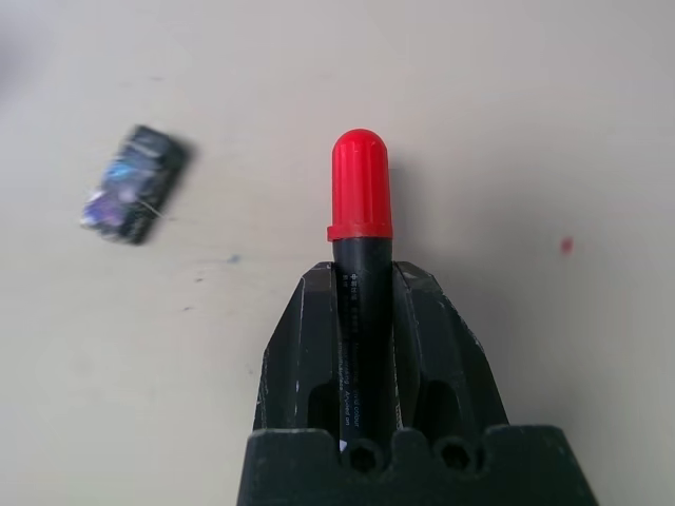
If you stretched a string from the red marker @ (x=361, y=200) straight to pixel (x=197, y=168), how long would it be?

81 mm

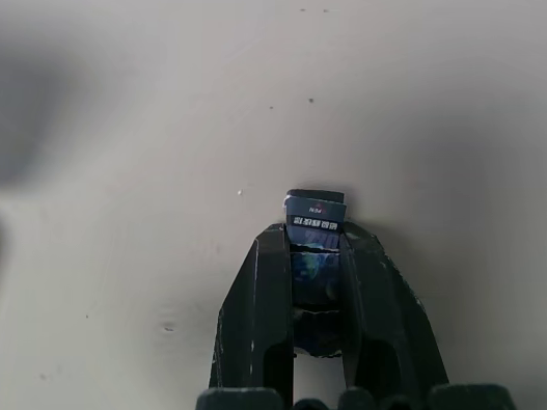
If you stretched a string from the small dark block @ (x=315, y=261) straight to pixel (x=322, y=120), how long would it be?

43 mm

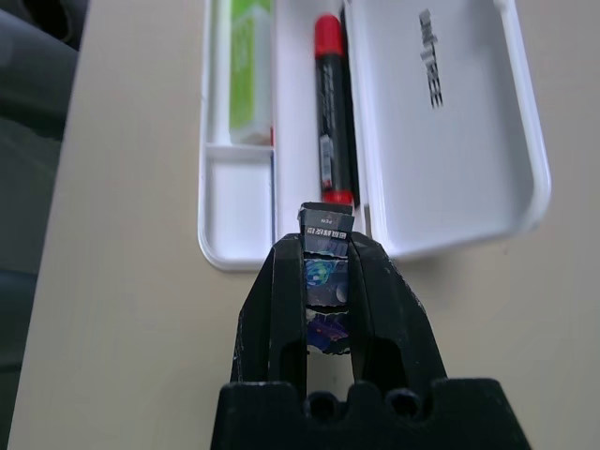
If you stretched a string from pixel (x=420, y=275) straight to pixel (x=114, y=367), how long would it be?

165 mm

